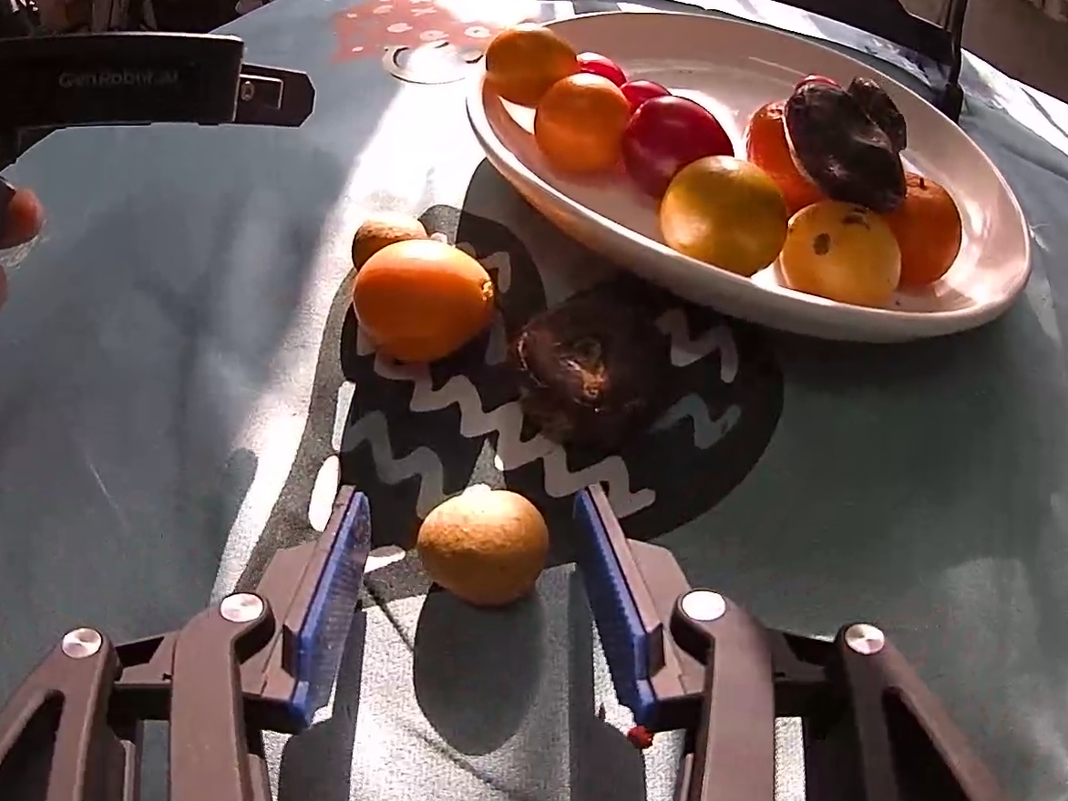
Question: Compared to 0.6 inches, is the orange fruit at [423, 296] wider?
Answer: Yes

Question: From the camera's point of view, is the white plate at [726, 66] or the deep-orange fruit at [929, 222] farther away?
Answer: white plate

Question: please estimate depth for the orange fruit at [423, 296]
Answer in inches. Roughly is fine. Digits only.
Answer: 6

